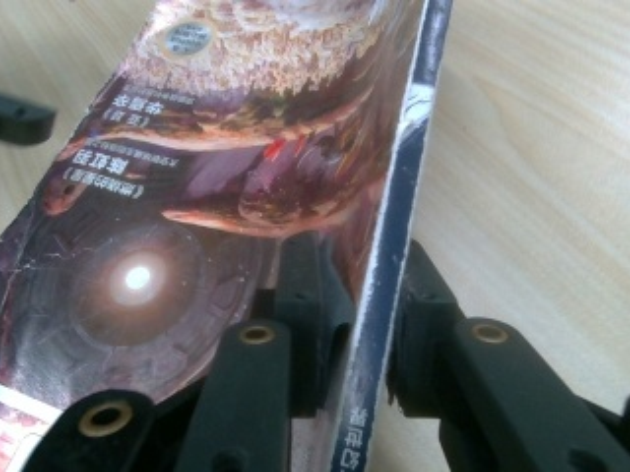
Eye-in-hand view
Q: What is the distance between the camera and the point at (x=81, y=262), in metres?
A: It's 0.162 m away.
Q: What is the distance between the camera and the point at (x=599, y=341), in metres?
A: It's 0.130 m away.
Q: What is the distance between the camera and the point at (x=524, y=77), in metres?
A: It's 0.177 m away.
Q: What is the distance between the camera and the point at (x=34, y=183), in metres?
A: It's 0.195 m away.
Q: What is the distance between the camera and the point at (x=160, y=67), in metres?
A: It's 0.208 m away.
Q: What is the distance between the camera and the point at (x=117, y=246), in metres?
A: It's 0.162 m away.
